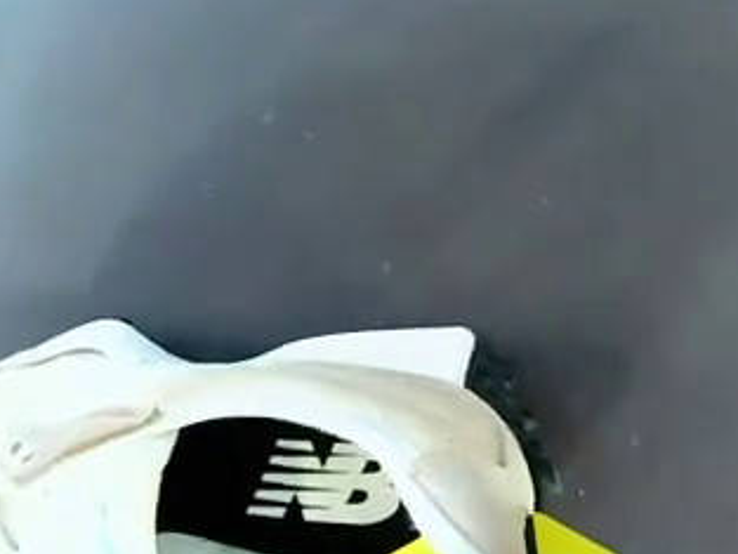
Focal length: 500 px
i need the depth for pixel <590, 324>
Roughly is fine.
19 cm
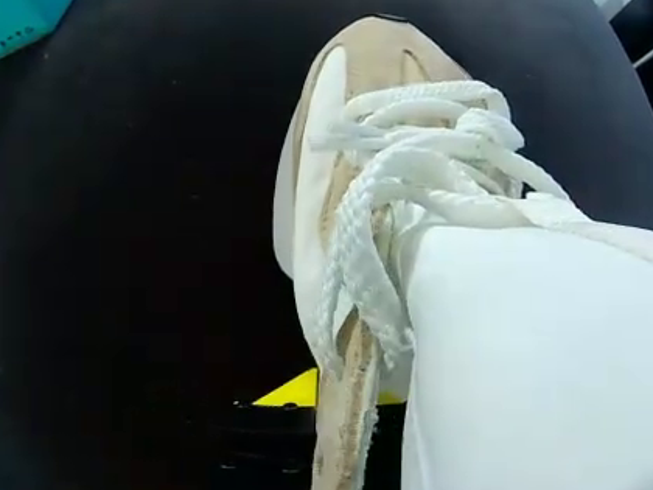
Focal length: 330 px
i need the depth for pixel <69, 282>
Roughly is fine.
14 cm
